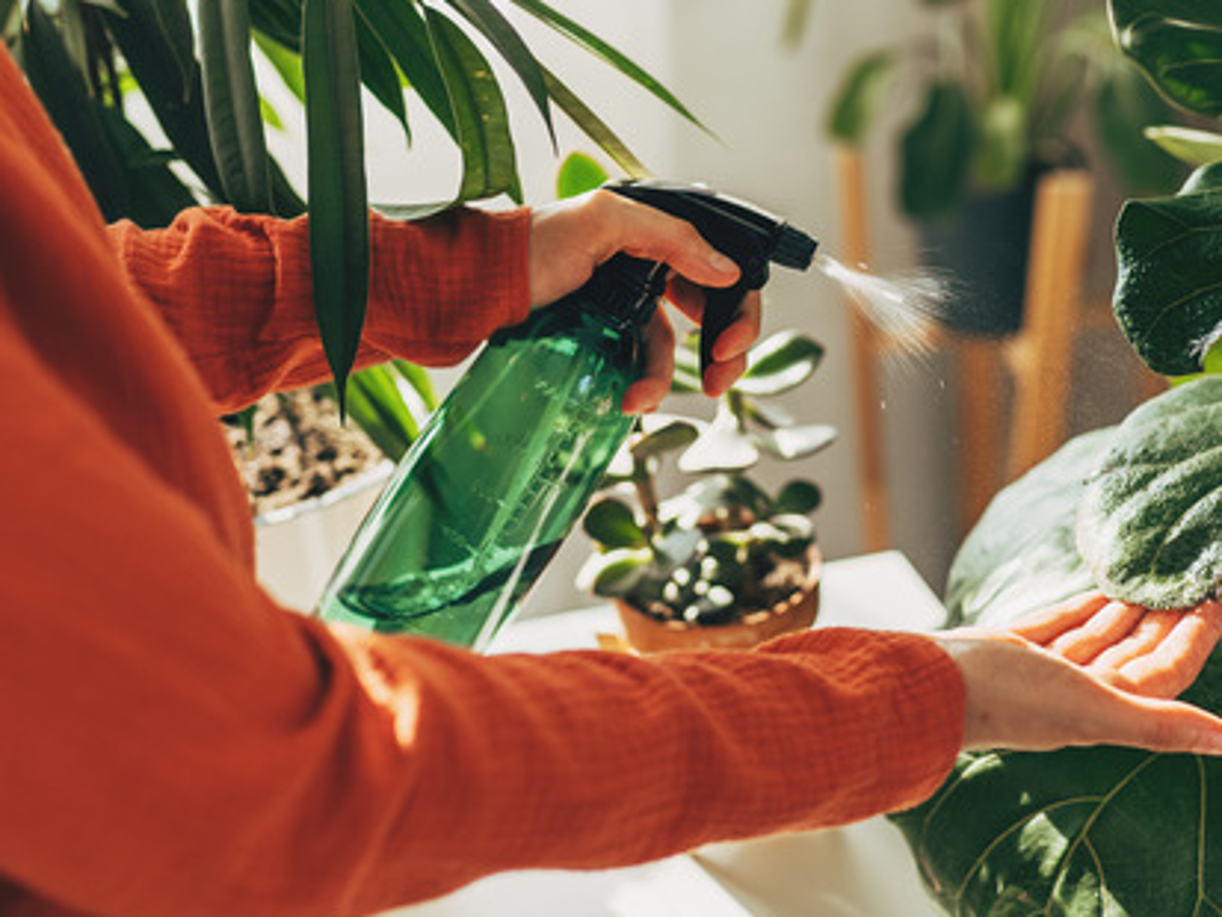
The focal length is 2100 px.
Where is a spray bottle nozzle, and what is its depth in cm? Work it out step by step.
Location: (729, 241)
Endpoints: (628, 178), (764, 279)
Apparent size = sqrt((764 - 628)^2 + (279 - 178)^2) = 169 px
Actual size ≈ 7.1 cm
Distance from the camera = focal length * actual size / apparent size = 2100 * 7.1 / 169 = 88.2 cm
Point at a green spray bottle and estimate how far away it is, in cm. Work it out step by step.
Location: (531, 436)
Endpoints: (365, 625), (738, 205)
Apparent size = sqrt((738 - 365)^2 + (625 - 205)^2) = 562 px
Actual size ≈ 23.6 cm
Distance from the camera = focal length * actual size / apparent size = 2100 * 23.6 / 562 = 88.2 cm
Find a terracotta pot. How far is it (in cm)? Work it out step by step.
Location: (732, 631)
Endpoints: (622, 640), (821, 604)
Apparent size = sqrt((821 - 622)^2 + (640 - 604)^2) = 202 px
Actual size ≈ 9.8 cm
Distance from the camera = focal length * actual size / apparent size = 2100 * 9.8 / 202 = 101.9 cm
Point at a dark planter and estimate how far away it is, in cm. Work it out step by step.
Location: (983, 258)
Endpoints: (971, 332), (992, 193)
Apparent size = sqrt((992 - 971)^2 + (332 - 193)^2) = 141 px
Actual size ≈ 14.3 cm
Distance from the camera = focal length * actual size / apparent size = 2100 * 14.3 / 141 = 213.0 cm
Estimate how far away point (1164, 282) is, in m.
0.809
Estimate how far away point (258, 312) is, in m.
0.907
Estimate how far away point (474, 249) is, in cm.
91.1
